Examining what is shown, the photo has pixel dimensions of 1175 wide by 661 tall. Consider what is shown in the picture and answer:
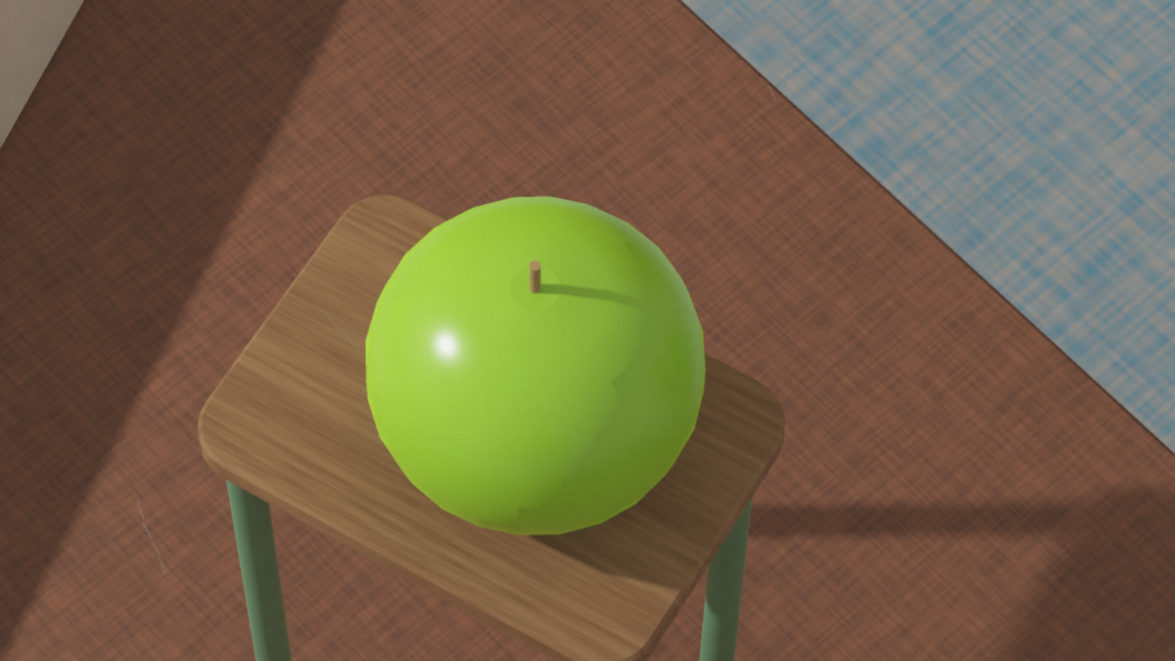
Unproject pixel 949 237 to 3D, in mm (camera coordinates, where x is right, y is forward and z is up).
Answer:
(196, 2039, 50)

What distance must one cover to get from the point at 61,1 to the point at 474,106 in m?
0.13

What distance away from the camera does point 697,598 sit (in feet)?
3.41

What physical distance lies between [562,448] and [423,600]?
0.23m

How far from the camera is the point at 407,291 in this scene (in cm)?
82.6

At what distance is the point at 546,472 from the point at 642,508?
0.06m

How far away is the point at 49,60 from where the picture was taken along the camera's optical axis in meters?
1.12

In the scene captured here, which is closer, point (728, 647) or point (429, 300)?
point (429, 300)

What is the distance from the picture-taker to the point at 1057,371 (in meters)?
1.07

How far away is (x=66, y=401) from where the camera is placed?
1.07 metres

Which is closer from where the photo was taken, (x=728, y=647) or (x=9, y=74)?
(x=728, y=647)

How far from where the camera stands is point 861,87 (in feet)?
6.84

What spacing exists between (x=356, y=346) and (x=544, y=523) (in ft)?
0.27

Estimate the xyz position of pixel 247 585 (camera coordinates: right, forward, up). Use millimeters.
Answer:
(-85, 939, -64)

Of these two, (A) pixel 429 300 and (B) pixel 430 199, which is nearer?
(A) pixel 429 300

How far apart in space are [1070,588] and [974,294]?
0.10m

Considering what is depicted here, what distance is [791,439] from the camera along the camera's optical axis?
3.487ft

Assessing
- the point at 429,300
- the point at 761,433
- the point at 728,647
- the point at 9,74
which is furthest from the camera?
the point at 9,74

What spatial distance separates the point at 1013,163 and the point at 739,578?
44.65 inches

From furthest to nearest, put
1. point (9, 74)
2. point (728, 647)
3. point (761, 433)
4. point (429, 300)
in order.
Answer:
point (9, 74), point (728, 647), point (761, 433), point (429, 300)

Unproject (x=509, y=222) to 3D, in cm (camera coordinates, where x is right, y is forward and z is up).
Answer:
(-1.7, 82.7, 2.4)

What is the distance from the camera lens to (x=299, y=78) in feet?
3.67

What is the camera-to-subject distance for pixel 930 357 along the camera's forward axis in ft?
3.53
